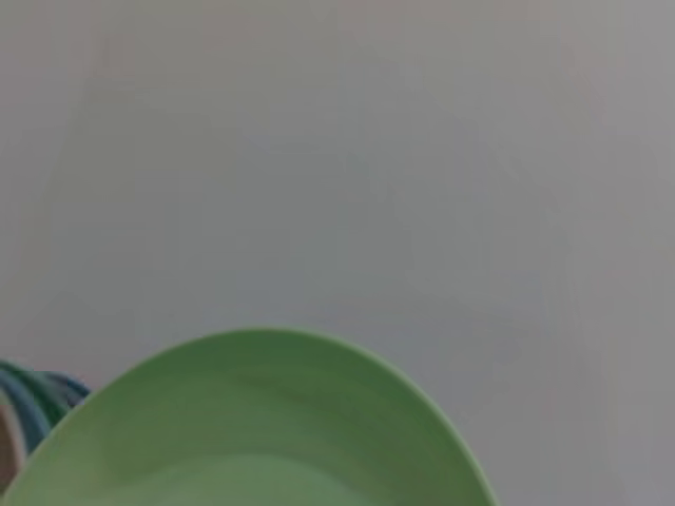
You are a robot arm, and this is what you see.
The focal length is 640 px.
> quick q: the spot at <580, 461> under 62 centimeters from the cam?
Yes.
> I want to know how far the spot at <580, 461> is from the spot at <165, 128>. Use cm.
It comes to 41.4 centimeters.
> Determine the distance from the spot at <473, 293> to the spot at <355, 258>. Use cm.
Just about 9.5 centimeters.
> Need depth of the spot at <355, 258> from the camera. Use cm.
It's about 50.5 centimeters away.
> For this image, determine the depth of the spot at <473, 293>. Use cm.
I'd say 49.3 centimeters.
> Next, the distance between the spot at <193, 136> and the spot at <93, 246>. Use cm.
Close to 12.1 centimeters.
